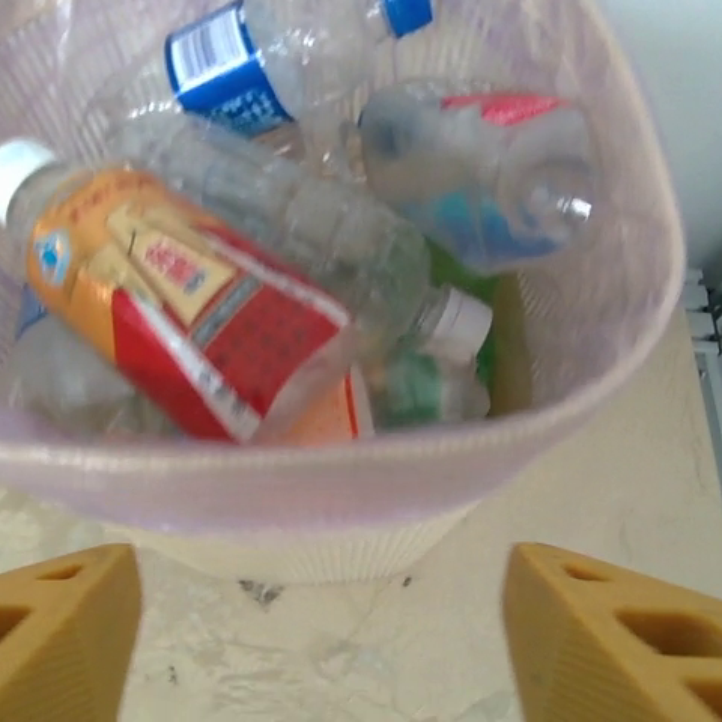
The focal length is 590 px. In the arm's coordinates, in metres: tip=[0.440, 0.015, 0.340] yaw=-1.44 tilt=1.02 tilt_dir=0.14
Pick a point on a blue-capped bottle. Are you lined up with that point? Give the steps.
Blue-capped bottle: pixel (259, 63)
Going straight down, the gripper lands at: (332, 685)
Error right in the picture ≈ -0.030 m
Error up in the picture ≈ 0.226 m
Picture right, in the arm's axes = (cos(yaw), sin(yaw)) = (cos(-1.44), sin(-1.44)) = (0.130, -0.991)
Picture up, in the arm's axes = (-sin(yaw), cos(yaw)) = (0.991, 0.130)
Move = error right * picture right + error up * picture up = -0.030 * (0.130, -0.991) + 0.226 * (0.991, 0.130) = (0.220, 0.059) m
Target = tip + move = (0.440, 0.015) + (0.220, 0.059) = (0.660, 0.074) m
Length of the move = sqrt(0.220^2 + 0.059^2) = 0.228 m
Lined up (within 0.02 m)? 0.228 >= 0.02, so no
